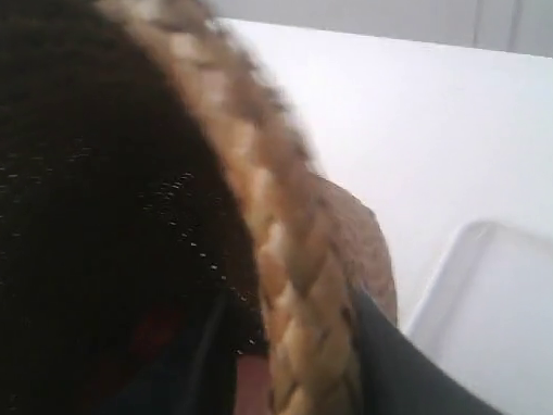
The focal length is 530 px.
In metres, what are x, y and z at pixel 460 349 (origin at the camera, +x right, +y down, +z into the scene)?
(0.148, 0.114, 0.437)

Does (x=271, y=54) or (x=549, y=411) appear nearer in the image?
(x=549, y=411)

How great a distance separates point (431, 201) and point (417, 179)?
0.113 ft

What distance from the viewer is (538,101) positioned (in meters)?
0.65

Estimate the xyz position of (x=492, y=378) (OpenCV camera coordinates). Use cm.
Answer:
(16.6, 13.1, 41.7)

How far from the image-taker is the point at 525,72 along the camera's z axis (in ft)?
2.24

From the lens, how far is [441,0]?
0.70 meters

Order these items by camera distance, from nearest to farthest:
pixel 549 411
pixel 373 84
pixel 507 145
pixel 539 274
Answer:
pixel 549 411 < pixel 539 274 < pixel 507 145 < pixel 373 84

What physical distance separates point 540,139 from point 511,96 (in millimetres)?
89

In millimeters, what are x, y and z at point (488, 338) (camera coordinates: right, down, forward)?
(172, 106, 441)

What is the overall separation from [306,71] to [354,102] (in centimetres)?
10.3

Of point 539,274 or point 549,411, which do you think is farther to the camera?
point 539,274

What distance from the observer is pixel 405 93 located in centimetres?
68.8

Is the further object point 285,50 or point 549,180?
point 285,50

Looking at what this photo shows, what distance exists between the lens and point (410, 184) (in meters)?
0.57

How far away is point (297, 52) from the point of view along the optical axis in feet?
2.59

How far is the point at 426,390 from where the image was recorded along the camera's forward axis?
0.07 m

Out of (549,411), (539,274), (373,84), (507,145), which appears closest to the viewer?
(549,411)

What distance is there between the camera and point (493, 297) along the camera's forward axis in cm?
46.6

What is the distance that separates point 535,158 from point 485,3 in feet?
0.71

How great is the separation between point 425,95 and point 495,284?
0.29 metres

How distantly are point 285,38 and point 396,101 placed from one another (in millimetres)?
239

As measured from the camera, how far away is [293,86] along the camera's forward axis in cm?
72.8
